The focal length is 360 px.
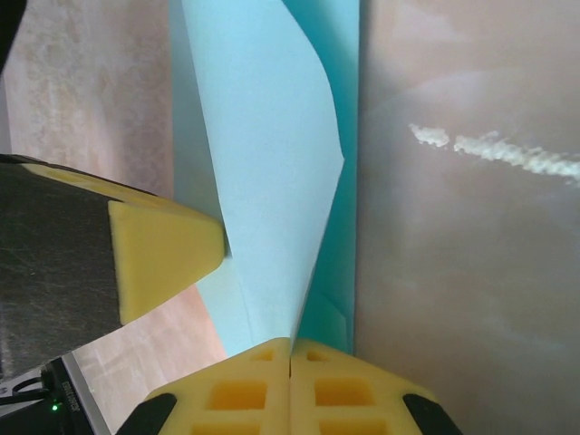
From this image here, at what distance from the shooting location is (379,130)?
0.08m

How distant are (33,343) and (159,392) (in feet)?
0.14

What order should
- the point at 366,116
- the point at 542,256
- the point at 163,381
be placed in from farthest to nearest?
the point at 163,381 > the point at 366,116 > the point at 542,256

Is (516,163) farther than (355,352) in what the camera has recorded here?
No

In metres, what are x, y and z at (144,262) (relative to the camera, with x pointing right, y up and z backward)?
(-0.039, -0.011, -0.095)

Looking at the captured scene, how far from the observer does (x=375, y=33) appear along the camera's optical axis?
7.8cm

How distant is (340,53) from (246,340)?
0.10 m

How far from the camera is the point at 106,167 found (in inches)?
8.28

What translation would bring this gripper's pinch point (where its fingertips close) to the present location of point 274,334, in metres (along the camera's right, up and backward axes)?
(-0.005, 0.002, -0.011)

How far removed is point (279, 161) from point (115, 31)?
14.6cm

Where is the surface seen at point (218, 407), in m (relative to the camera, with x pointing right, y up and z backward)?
(-0.014, -0.036, -0.069)

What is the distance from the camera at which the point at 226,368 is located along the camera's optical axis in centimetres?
7.3

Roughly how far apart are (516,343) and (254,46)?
9.0cm

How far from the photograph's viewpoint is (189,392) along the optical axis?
6.4 centimetres

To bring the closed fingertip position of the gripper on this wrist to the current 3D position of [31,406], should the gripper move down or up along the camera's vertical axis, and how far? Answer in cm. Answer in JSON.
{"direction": "down", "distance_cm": 14.6}

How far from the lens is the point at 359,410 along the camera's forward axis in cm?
5.9

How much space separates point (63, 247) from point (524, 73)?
0.333 ft

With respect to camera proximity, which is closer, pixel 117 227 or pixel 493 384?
pixel 493 384

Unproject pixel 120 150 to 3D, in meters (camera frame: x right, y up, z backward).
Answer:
(-0.092, 0.038, -0.192)

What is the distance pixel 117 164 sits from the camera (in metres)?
0.20

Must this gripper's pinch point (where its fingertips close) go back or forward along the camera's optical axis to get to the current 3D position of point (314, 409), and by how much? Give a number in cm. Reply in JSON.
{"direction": "back", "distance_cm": 3.4}

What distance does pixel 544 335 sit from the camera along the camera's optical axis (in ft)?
0.20

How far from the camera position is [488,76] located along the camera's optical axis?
6.4 centimetres

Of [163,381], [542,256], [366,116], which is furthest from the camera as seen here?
[163,381]

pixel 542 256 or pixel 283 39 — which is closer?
pixel 542 256

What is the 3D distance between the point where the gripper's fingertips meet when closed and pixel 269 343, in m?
0.01
